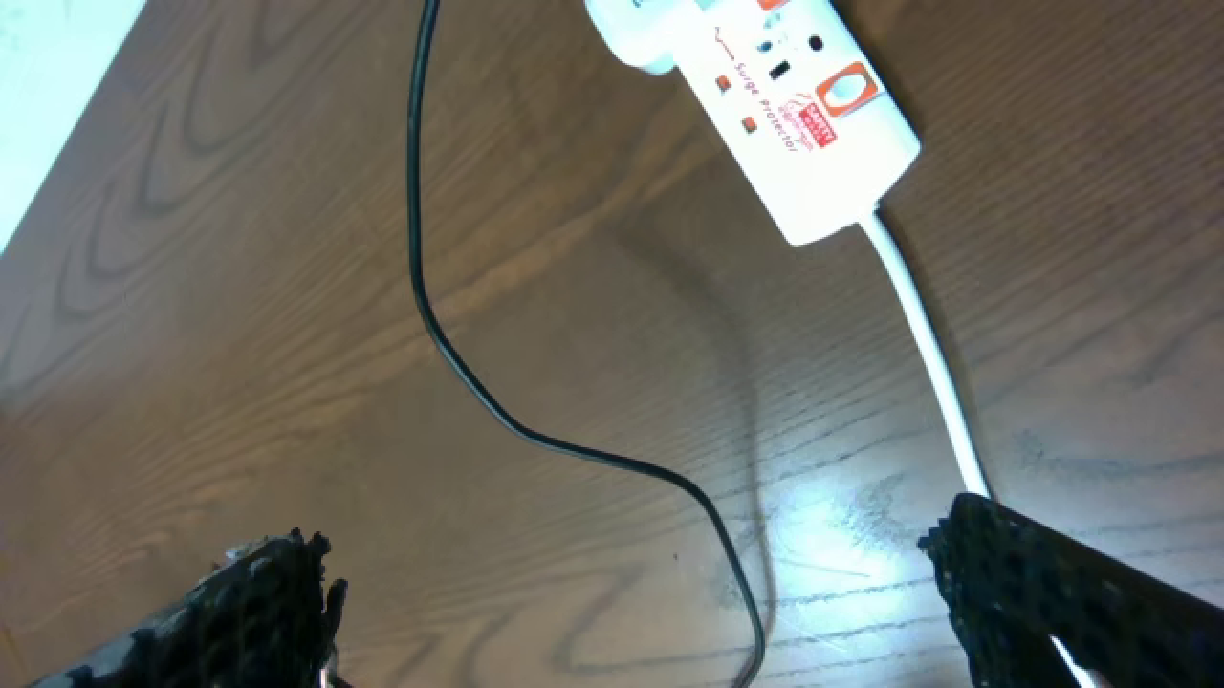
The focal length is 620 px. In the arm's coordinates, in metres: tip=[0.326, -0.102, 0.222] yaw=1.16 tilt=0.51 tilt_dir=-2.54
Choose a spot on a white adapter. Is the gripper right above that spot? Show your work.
White adapter: pixel (767, 54)
Spot straight below the gripper: (815, 341)
Error right in the picture: about -0.024 m
Error up in the picture: about 0.129 m
Picture right, in the arm's axes = (cos(yaw), sin(yaw)) = (cos(1.16), sin(1.16)) = (0.399, 0.917)
Picture up, in the arm's axes = (-sin(yaw), cos(yaw)) = (-0.917, 0.399)
Move = error right * picture right + error up * picture up = -0.024 * (0.399, 0.917) + 0.129 * (-0.917, 0.399) = (-0.128, 0.029) m
Target = tip + move = (0.326, -0.102) + (-0.128, 0.029) = (0.198, -0.073) m
Length of the move = sqrt((-0.128)^2 + 0.029^2) = 0.131 m
Lined up (within 0.02 m)? 0.131 >= 0.02, so no
